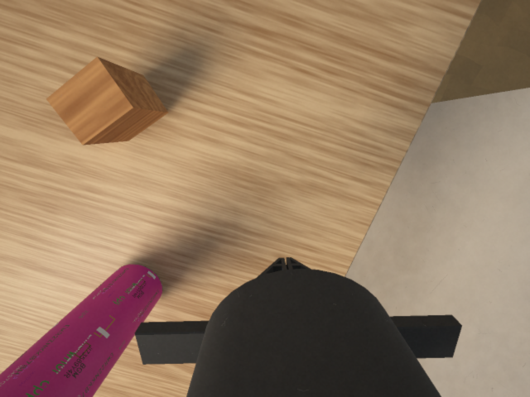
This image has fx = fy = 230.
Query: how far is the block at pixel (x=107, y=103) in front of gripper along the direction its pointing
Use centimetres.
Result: 3.6 centimetres.
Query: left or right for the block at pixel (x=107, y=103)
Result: Left.
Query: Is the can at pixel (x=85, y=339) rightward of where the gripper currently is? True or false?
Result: False.
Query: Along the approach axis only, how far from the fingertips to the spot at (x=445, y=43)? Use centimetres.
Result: 7.7 centimetres.
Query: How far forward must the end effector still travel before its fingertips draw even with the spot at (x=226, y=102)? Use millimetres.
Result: 84 millimetres.
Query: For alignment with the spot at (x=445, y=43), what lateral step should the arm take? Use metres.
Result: Right: 0.122 metres.
